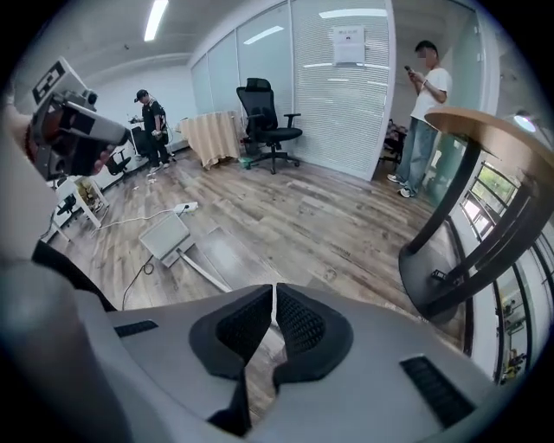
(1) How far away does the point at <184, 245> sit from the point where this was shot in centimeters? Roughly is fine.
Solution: 68 cm
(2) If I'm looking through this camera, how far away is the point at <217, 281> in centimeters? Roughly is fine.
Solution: 55 cm
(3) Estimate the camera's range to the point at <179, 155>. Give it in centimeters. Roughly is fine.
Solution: 278 cm
